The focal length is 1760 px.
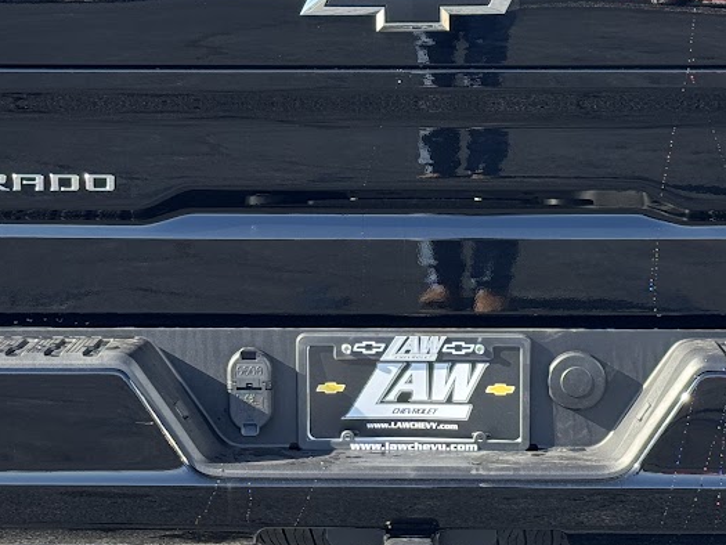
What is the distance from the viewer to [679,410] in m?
2.80

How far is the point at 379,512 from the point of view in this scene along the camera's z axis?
2.87 meters

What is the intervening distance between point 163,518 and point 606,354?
76 centimetres

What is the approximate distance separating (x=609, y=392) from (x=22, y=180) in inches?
39.7

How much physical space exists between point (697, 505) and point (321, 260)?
719 millimetres

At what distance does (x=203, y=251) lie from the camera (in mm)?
2857

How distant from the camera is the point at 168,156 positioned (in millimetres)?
2833

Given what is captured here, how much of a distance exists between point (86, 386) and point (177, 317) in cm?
19

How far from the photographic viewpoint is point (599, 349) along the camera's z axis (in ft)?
9.39

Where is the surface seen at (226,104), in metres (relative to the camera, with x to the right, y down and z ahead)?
(-0.22, -0.27, 2.82)

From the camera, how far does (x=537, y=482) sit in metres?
2.82

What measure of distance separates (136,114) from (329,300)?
434mm

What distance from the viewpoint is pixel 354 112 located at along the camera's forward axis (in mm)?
2807

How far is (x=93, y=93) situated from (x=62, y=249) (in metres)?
0.26

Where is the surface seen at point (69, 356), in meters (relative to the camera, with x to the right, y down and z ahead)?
(-0.47, 0.13, 2.83)

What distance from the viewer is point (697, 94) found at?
2.79m

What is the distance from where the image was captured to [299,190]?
2.85m

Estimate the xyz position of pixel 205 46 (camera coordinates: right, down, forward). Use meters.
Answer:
(-0.25, -0.36, 2.81)
